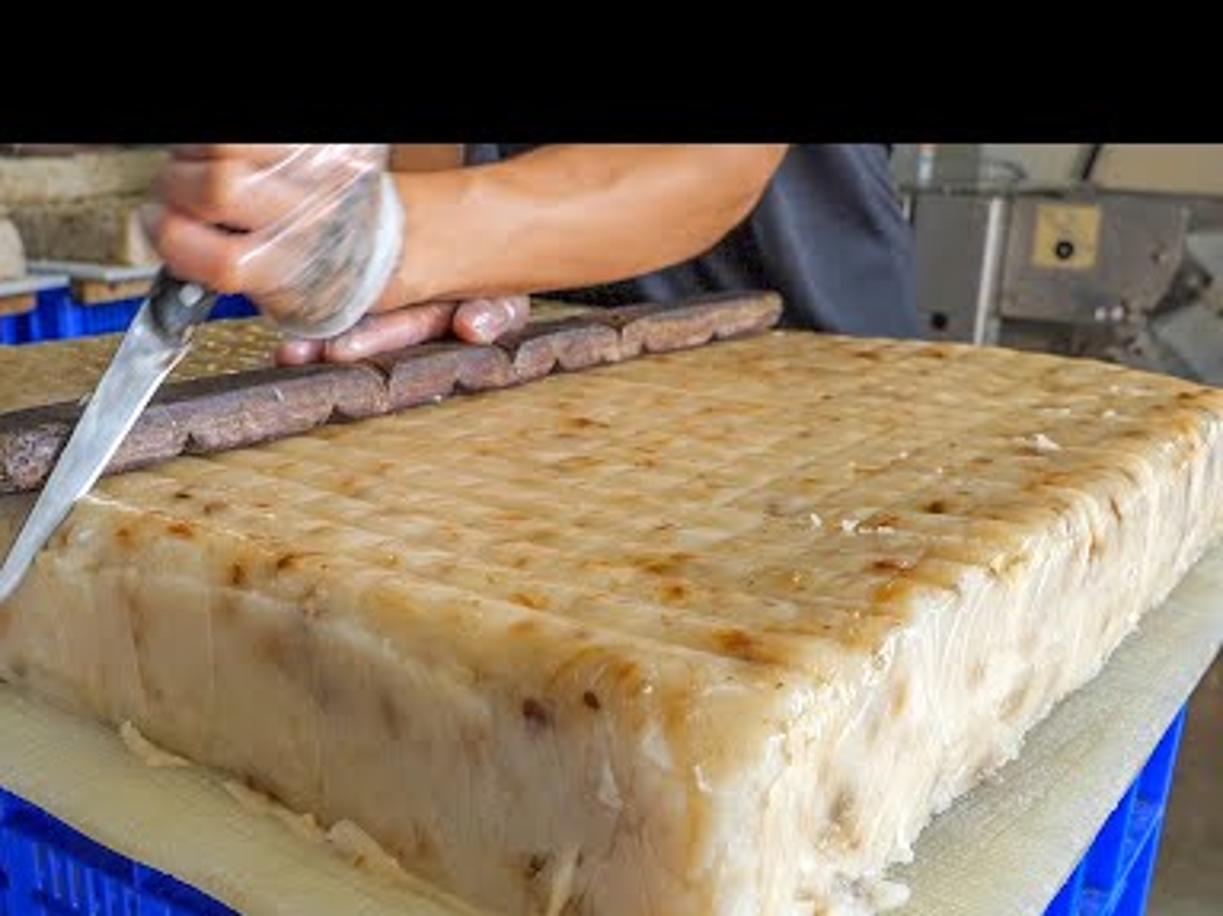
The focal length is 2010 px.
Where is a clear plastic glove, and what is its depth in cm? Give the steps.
Pixel: (282, 228)
Opposite edges: (161, 199), (400, 250)
Apparent span = sqrt((400 - 161)**2 + (250 - 199)**2) = 244 px
True span ~ 12.0 cm
Depth = focal length * true span / apparent span = 2010 * 12.0 / 244 = 98.9 cm
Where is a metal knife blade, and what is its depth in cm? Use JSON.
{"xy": [110, 416], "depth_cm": 93.0}
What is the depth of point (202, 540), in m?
0.877
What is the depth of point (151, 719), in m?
0.917
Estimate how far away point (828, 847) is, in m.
0.794
